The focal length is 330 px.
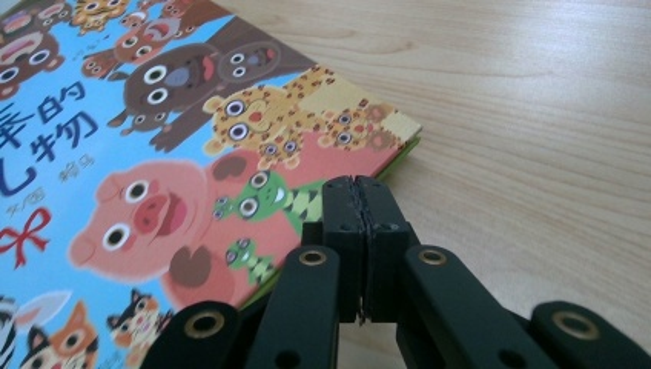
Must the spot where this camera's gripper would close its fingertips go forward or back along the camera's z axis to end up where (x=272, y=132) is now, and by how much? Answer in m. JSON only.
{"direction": "forward", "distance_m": 0.019}

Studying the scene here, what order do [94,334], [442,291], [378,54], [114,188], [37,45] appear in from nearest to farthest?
[442,291], [94,334], [114,188], [378,54], [37,45]

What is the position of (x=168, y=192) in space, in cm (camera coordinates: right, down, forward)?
(-5.8, 0.3, 12.4)

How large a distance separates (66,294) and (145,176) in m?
0.047

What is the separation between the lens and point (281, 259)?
0.343ft

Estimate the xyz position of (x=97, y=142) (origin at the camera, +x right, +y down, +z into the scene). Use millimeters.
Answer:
(-99, -19, 145)

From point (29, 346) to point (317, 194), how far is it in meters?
0.101

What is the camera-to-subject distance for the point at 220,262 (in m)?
0.107

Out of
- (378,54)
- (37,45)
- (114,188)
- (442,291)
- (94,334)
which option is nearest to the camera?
(442,291)

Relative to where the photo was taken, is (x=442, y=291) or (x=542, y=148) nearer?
(x=442, y=291)

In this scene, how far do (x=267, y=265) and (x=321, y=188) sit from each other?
0.096ft

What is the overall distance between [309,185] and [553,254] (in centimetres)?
8.5

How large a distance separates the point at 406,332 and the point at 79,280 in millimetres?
108

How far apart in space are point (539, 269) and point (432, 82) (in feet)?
0.305

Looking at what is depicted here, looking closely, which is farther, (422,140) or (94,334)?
(422,140)

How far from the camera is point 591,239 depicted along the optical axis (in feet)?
0.364

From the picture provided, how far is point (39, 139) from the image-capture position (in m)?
0.152

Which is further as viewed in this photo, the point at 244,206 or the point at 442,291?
the point at 244,206

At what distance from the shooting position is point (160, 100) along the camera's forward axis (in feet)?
0.497

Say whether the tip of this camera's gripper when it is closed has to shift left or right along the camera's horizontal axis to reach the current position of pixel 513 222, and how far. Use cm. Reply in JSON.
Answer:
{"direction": "right", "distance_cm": 5.9}

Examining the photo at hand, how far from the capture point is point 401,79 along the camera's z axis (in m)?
0.162

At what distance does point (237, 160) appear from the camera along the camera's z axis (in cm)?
12.7

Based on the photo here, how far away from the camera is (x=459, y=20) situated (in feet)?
0.577

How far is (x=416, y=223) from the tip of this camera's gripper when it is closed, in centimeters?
2.9

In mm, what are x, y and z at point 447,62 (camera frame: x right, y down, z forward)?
(61, -60, 163)

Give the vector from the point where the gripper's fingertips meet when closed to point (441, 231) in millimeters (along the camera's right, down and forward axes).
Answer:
(34, 9, 9)

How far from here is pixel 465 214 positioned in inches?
4.84
